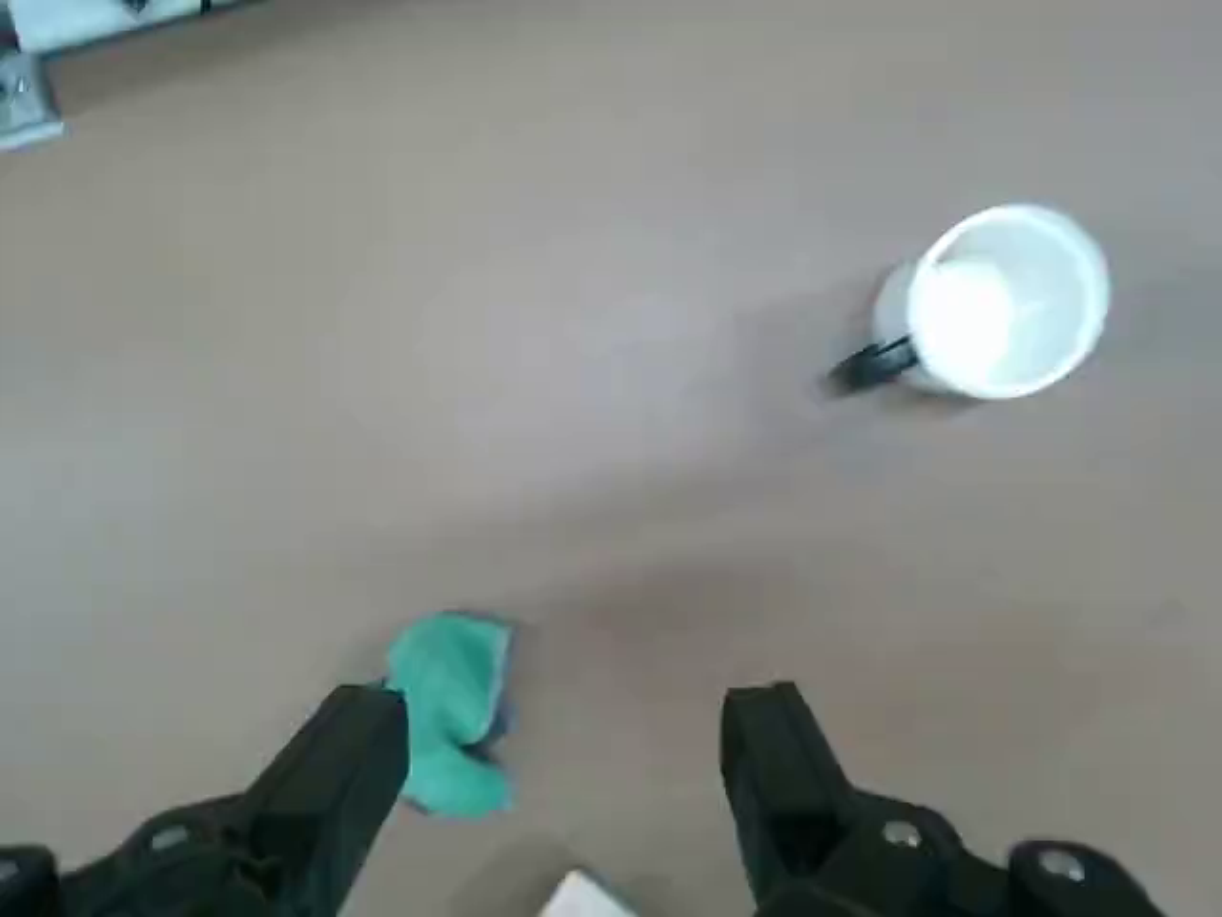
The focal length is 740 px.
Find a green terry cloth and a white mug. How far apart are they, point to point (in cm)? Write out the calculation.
Green terry cloth: at (447, 660), depth: about 46.1 cm
White mug: at (999, 310), depth: about 43.4 cm
Difference in the image plane: about 39.5 cm
Depth difference = 46.1 - 43.4 = 2.7 cm
Distance = sqrt(difference in the image plane^2 + depth difference^2) = sqrt(39.5^2 + 2.7^2) = 39.6 cm
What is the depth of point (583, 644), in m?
0.485
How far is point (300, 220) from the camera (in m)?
0.464
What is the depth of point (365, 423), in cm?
47.5
